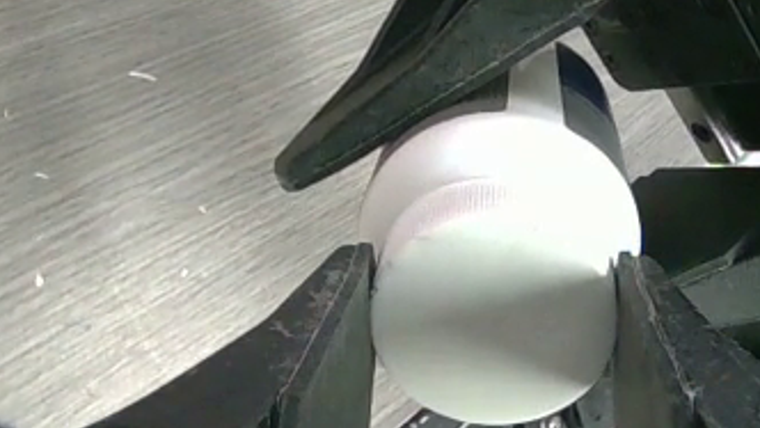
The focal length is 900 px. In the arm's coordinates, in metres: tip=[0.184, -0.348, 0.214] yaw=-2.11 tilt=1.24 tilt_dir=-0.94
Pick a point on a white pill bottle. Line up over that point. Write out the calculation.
White pill bottle: at (495, 211)
Going straight down, the gripper lands at: (18, 293)
Error right in the image ≈ -0.014 m (measured in the arm's xy plane; from this camera angle, the point appears right of the landing spot)
Error up in the image ≈ 0.008 m
Image right, in the arm's axes = (cos(yaw), sin(yaw)) = (cos(-2.11), sin(-2.11)) = (-0.513, -0.858)
Image up, in the arm's axes = (-sin(yaw), cos(yaw)) = (0.858, -0.513)
Move = error right × image right + error up × image up = -0.014 × (-0.513, -0.858) + 0.008 × (0.858, -0.513) = (0.014, 0.008) m
Target = tip + move = (0.184, -0.348) + (0.014, 0.008) = (0.198, -0.340) m
Length of the move = √(0.014² + 0.008²) = 0.016 m
Lined up before moving (within 0.02 m)? 0.016 < 0.02, so yes
